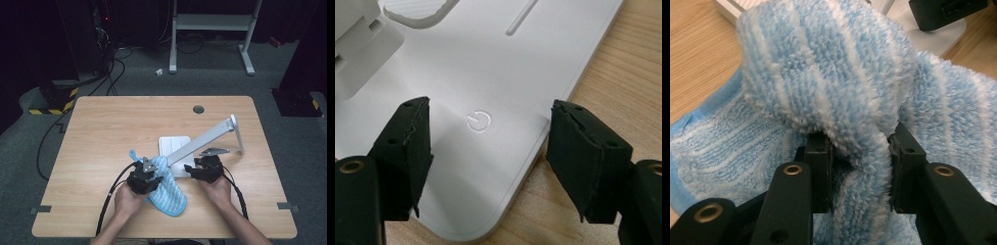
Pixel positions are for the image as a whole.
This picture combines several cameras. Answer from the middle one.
**Give the depth of the small round power sign at 478,119 relative to the camera.**
4.0 inches.

**Is the desk lamp at 504,74 or is the point at 421,177 the farther one from the camera?**
The desk lamp at 504,74.

**Range to the point at 374,71?**
4.6 inches.

**How far is the point at 648,94 from where the picture was taken?**
5.1 inches.

**Which is the far one, the point at 578,87 or the point at 373,20?**
The point at 578,87.

